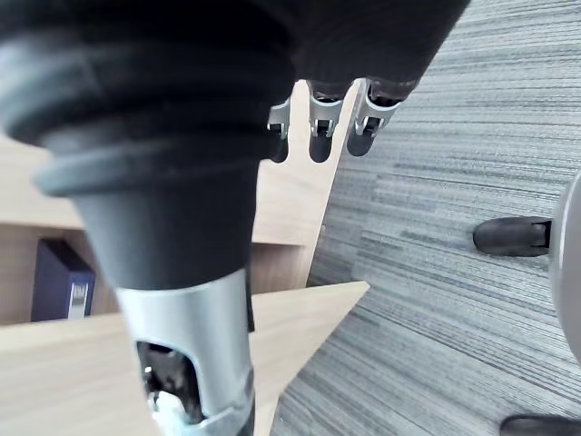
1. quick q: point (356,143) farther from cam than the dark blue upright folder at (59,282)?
Nope
